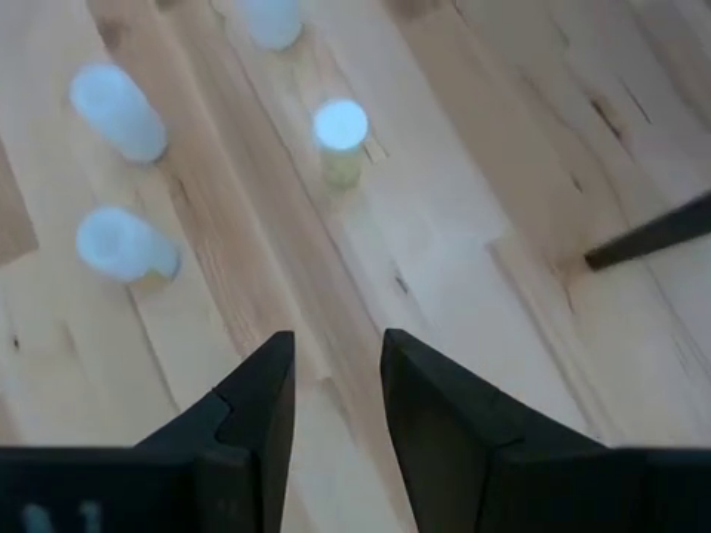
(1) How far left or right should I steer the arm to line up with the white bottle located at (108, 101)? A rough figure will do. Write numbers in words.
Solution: Eleven centimetres left.
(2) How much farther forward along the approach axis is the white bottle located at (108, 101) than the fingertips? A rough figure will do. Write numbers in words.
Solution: Sixteen centimetres.
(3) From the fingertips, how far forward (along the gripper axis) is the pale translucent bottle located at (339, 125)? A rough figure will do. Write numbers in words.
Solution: Fifteen centimetres.
